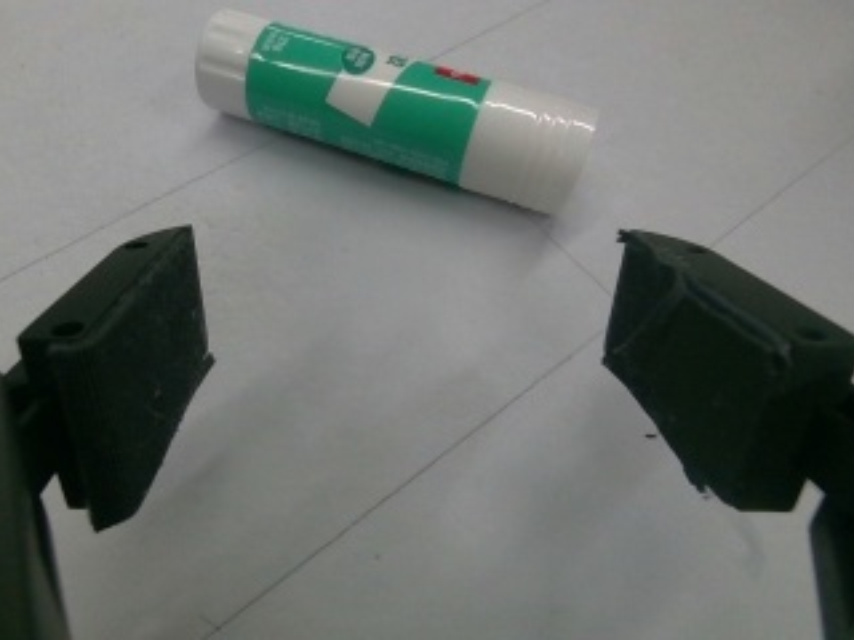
What is the real-world size of the glue stick at <484, 134> at its longest in cm?
Answer: 9.4 centimeters.
Measure the width of the glue stick at <484, 134> from the image. I need it in cm.
Answer: 2.4 centimeters.
How far away does the glue stick at <484, 134> sit from the point where this was shot in cm?
Answer: 13.0 centimeters.
